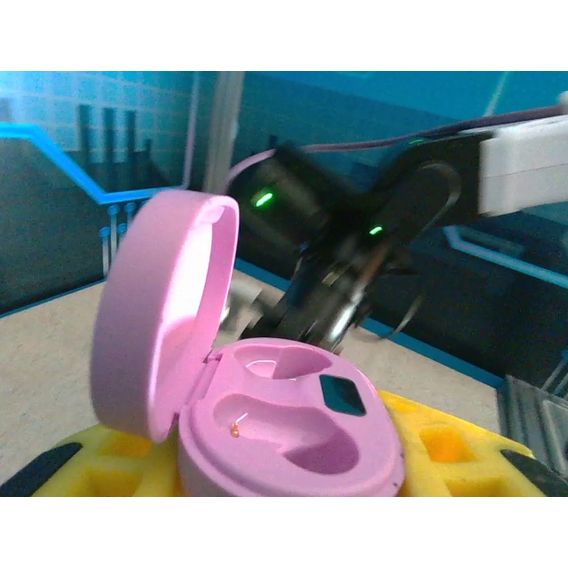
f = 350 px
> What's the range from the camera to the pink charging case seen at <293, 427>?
62 millimeters.
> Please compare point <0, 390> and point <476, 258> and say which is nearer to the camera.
Point <0, 390>.
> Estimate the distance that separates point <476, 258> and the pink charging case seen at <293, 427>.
664 millimeters.
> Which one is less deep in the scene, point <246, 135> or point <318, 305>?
Point <318, 305>.
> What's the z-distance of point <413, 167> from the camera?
222 millimeters.
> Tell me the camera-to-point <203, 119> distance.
729 millimeters.
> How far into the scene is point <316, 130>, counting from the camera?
686 millimeters.
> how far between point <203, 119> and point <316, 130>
243 millimeters.
